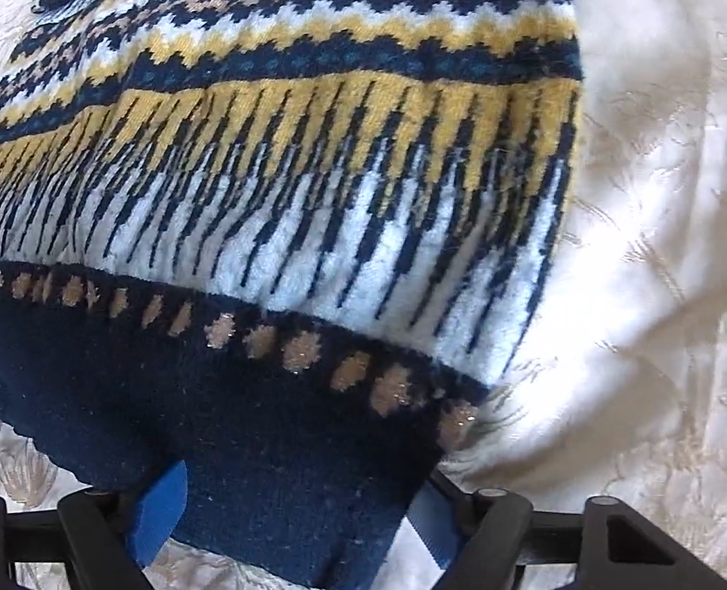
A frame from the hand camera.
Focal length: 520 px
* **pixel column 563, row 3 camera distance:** 0.151 m
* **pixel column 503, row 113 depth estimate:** 0.140 m
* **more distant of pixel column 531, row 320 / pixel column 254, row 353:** pixel column 254, row 353
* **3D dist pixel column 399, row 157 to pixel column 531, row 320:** 0.061 m
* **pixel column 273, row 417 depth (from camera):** 0.131 m
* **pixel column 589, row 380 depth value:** 0.111 m
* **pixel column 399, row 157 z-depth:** 0.145 m
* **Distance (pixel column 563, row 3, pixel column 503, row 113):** 0.061 m
